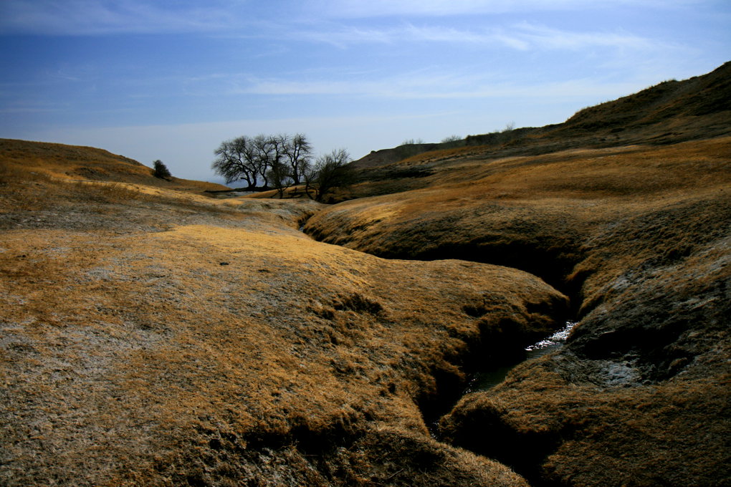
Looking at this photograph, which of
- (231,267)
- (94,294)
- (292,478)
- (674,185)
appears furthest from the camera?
(674,185)

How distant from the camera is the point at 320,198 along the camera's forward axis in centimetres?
7375

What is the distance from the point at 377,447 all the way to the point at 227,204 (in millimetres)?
47184

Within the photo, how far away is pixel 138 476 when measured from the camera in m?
7.86

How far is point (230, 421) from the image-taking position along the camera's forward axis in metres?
9.77

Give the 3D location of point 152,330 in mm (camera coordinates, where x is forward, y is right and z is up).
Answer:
(12789, -5996, -2449)

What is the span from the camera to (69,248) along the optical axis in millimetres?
18938

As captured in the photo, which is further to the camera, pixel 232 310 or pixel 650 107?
pixel 650 107

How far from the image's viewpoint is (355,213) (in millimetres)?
45531

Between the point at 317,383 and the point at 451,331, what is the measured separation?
707 cm

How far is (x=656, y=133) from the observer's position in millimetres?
56094

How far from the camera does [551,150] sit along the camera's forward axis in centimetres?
6300

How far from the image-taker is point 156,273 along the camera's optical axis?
17016 millimetres

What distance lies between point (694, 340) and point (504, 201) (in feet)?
73.9

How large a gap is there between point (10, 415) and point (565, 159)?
2080 inches

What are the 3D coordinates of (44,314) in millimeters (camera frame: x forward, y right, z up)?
(12523, -8831, -1944)

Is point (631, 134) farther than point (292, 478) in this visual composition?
Yes

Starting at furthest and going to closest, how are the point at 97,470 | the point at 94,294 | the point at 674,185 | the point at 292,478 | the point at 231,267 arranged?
1. the point at 674,185
2. the point at 231,267
3. the point at 94,294
4. the point at 292,478
5. the point at 97,470

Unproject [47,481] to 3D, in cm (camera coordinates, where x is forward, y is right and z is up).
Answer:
(738, -516, -387)

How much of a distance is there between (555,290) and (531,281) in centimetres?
120

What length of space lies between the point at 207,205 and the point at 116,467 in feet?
128

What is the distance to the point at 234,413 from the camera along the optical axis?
1001 centimetres

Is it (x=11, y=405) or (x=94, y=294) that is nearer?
(x=11, y=405)
